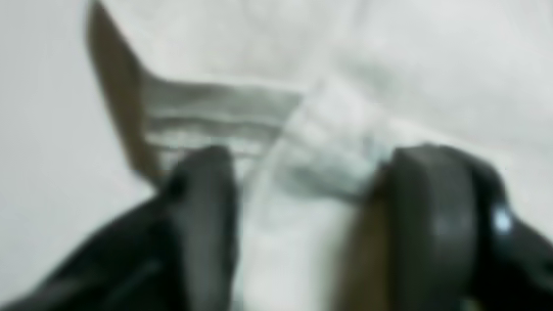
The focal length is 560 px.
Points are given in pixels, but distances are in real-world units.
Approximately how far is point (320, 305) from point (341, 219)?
0.059 feet

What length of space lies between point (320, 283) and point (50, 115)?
0.238 ft

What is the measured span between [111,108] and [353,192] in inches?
2.29

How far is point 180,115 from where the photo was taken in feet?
0.39

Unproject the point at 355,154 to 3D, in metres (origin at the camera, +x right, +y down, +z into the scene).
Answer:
(0.016, 0.000, 0.112)

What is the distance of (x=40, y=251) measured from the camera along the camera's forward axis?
129 mm

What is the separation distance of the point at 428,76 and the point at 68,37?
0.267 ft

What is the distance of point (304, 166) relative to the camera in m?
0.11

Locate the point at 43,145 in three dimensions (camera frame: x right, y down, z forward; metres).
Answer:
(-0.053, -0.002, 0.132)

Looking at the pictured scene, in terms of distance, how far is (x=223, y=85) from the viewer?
11.5 centimetres

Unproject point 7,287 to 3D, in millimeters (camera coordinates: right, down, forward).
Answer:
(-61, 30, 128)

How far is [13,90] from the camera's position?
5.27 inches

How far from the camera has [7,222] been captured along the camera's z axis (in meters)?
0.13

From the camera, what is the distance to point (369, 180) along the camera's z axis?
113mm

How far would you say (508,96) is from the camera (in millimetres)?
118

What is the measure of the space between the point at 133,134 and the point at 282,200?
0.04 meters

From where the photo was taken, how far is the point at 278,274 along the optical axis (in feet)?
0.37

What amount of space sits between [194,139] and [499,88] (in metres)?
0.07
